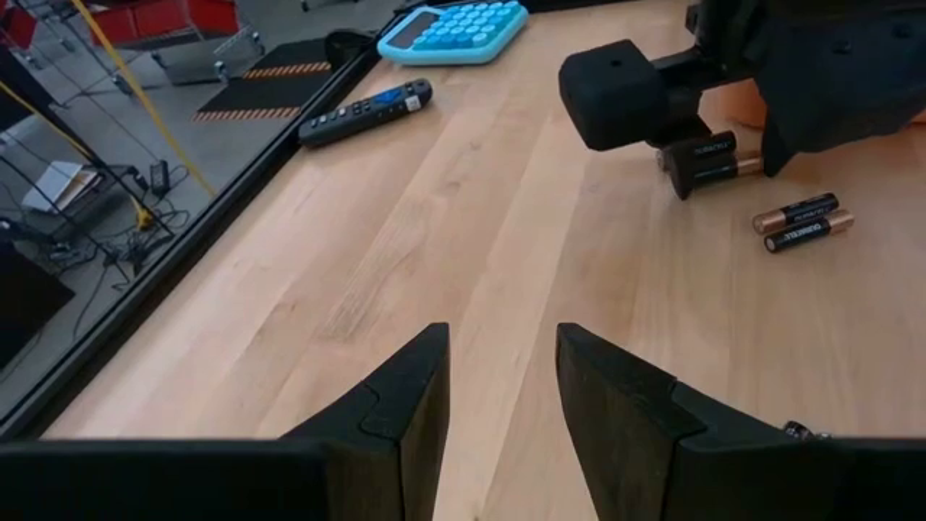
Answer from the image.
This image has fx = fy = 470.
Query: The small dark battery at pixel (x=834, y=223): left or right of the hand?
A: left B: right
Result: B: right
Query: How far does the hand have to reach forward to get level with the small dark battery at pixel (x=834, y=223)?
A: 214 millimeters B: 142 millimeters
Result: B: 142 millimeters
